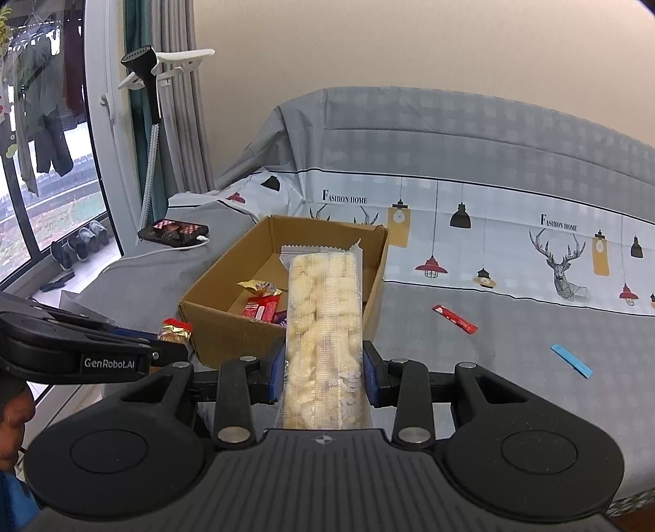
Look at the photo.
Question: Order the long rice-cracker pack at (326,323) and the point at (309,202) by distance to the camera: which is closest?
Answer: the long rice-cracker pack at (326,323)

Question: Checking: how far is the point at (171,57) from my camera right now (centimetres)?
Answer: ~63.0 cm

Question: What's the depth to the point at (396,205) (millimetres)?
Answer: ~795 mm

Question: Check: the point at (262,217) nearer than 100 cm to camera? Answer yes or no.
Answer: yes

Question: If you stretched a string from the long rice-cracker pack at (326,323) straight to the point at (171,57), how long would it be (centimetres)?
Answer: ~92.3 cm

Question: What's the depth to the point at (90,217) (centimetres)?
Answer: ~211.3 cm

